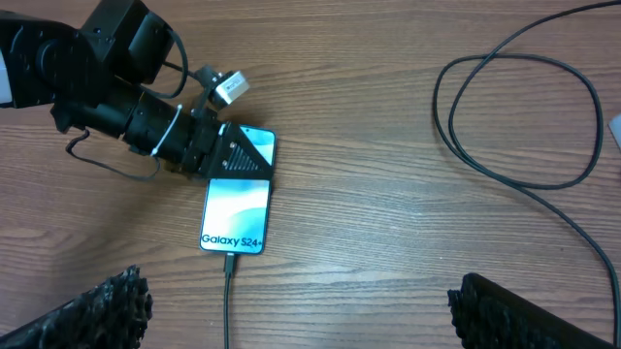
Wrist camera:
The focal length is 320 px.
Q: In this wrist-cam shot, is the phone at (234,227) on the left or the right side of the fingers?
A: left
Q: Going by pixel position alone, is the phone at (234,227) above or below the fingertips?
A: above
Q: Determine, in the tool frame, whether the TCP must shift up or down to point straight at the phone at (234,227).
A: down
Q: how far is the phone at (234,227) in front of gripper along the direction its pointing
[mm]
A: about 247 millimeters
